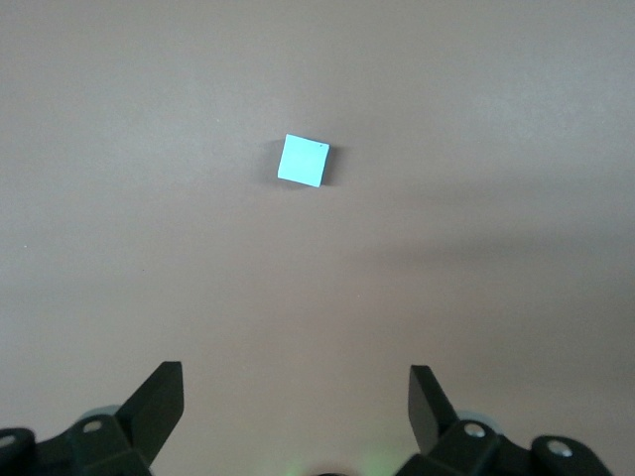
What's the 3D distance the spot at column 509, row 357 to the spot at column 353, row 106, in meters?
My estimate is 0.473 meters.
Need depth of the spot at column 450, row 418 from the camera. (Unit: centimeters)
Approximately 11.6 centimeters.
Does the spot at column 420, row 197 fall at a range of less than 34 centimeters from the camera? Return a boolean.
false
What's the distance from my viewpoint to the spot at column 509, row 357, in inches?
Close to 24.7 inches.
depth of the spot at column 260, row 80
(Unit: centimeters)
55.7 centimeters or so.
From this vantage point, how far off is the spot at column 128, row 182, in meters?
Around 0.594 meters.
